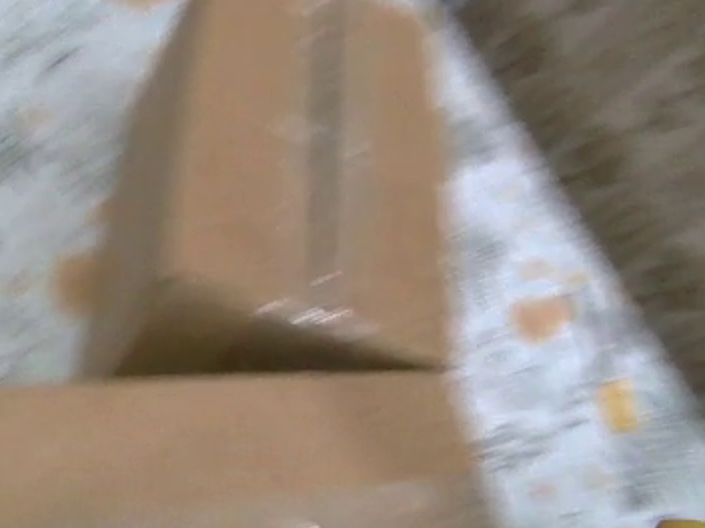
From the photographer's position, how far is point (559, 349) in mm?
660

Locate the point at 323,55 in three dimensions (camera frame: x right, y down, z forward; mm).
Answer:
(-16, -107, 404)

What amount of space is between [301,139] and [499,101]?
56.4 centimetres

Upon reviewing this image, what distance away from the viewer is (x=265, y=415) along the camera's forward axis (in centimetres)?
28.0

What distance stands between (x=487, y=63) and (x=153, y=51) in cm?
43.7

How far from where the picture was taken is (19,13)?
0.516 meters

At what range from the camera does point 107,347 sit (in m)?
0.370

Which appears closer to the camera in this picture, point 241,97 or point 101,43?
point 241,97

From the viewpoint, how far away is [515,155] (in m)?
0.768

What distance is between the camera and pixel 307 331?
0.315 meters

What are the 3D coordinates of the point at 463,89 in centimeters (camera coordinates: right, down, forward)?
(10.5, -16.9, 77.6)

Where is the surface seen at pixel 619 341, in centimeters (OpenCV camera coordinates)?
(23.2, 6.8, 71.4)

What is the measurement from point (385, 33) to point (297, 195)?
14.4 cm

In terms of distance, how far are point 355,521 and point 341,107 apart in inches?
7.98

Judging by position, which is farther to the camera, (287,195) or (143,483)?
(287,195)

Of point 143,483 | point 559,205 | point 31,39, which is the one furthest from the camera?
point 559,205

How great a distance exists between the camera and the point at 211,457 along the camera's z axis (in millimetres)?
259

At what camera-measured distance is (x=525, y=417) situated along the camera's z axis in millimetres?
600

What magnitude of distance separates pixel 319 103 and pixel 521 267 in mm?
353

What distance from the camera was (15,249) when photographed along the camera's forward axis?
1.415 feet

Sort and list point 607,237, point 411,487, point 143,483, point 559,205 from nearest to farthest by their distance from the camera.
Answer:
point 143,483 → point 411,487 → point 559,205 → point 607,237

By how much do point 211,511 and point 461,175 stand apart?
502mm

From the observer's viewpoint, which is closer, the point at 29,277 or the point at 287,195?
the point at 287,195
